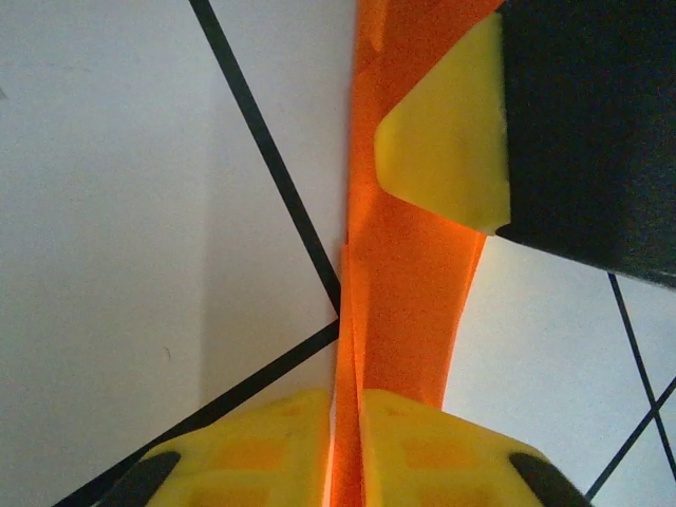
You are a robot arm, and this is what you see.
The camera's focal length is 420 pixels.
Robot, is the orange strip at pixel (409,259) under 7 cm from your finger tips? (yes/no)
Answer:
yes
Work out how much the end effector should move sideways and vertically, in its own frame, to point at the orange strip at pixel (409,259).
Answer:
right: 1.7 cm, up: 2.5 cm
